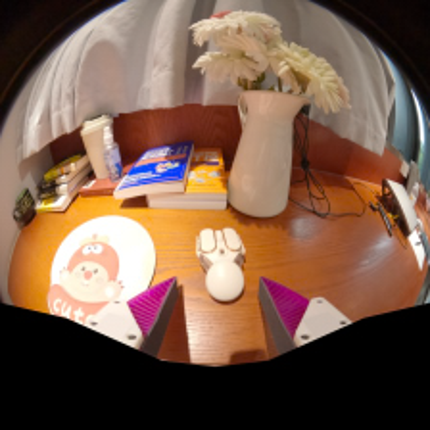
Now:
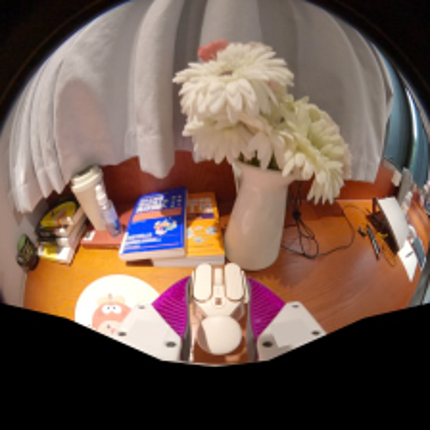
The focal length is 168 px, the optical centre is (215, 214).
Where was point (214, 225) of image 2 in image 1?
[217, 170]
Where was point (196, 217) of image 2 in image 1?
[201, 164]
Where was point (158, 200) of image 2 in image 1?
[164, 150]
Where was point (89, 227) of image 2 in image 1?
[91, 177]
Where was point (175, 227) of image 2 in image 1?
[177, 166]
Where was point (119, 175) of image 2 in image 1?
[129, 128]
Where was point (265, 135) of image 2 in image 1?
[261, 51]
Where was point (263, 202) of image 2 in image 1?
[269, 129]
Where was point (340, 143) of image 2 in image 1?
[331, 70]
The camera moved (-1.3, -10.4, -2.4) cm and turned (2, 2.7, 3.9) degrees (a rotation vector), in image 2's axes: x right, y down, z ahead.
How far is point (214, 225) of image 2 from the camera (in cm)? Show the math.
In image 1: (217, 170)
Lens distortion: small
Without the rotation = (217, 170) rotated by (-2, -2.7, -3.9) degrees = (206, 176)
Parallax in y = 176 - 225 = -49 px
Pixels from centre = 176 - 214 = -38 px
Depth = (focal length × move down - pixels from centre × move ahead) / parallax = (168 × (-10.4) - (-38) × (-2.4)) / (-49) = (-1747.2 - 91.2) / (-49) = -1838.4 / (-49) = 37.5 cm
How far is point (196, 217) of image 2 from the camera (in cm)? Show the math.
In image 1: (201, 164)
Lens distortion: small
Without the rotation = (201, 164) rotated by (-2, -2.7, -3.9) degrees = (190, 171)
Parallax in y = 171 - 217 = -46 px
Pixels from centre = 171 - 214 = -43 px
Depth = (focal length × move down - pixels from centre × move ahead) / parallax = (168 × (-10.4) - (-43) × (-2.4)) / (-46) = (-1747.2 - 103.2) / (-46) = -1850.4 / (-46) = 40.2 cm
